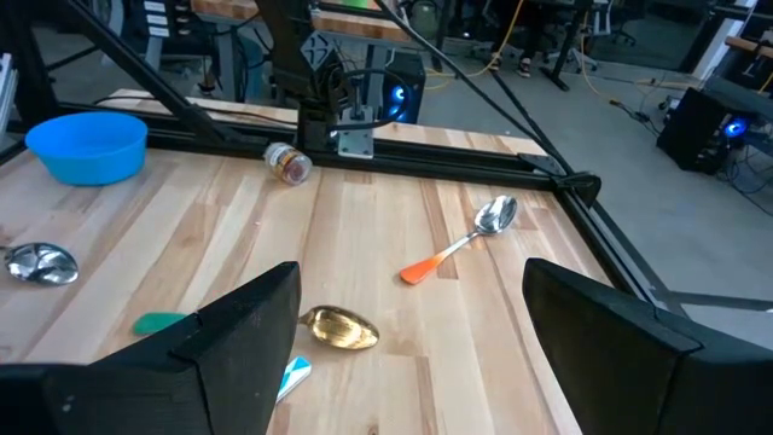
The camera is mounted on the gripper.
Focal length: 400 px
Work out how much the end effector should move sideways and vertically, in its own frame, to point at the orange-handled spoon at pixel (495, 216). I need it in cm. 12.5 cm right; 11.6 cm down.
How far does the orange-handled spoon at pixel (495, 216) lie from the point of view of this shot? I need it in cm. 48.6 cm.
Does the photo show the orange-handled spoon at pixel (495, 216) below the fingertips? No.
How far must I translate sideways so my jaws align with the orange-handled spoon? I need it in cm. 12.5 cm right.
